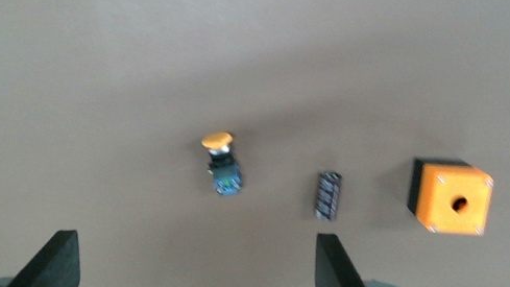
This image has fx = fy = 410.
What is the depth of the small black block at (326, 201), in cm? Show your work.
Actual size ≈ 6.6 cm
Endpoints: (324, 219), (331, 171)
Size in pixels = √((331 - 324)² + (219 - 171)²) = 49 px
Distance = focal length × actual size / size in pixels = 410 × 6.6 / 49 = 55.2 cm
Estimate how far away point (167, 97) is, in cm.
54.6
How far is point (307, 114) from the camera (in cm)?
54.8
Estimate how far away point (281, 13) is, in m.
0.52
